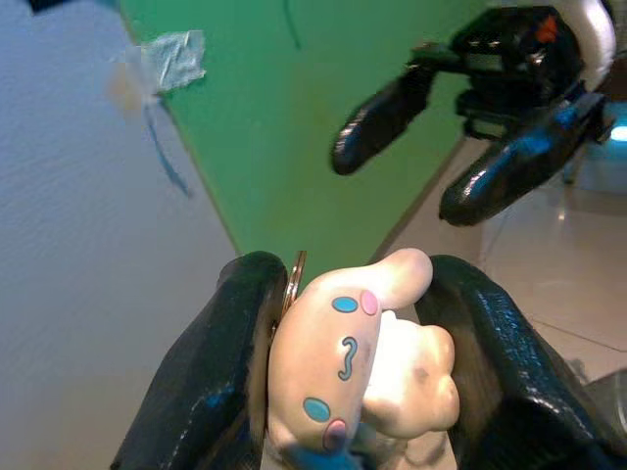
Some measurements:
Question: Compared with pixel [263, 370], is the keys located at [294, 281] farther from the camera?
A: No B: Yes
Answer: B

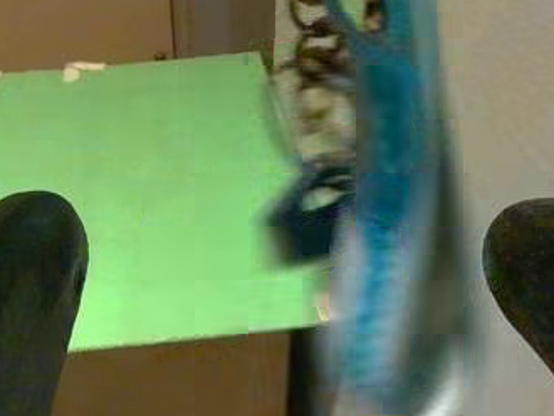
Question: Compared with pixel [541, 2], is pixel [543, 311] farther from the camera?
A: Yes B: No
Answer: B

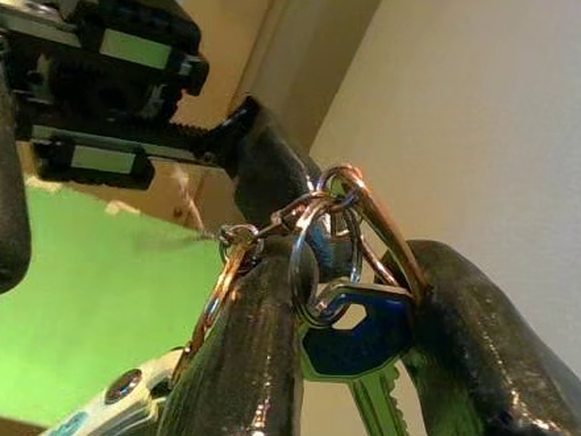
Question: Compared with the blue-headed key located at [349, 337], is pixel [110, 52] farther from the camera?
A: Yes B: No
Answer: A

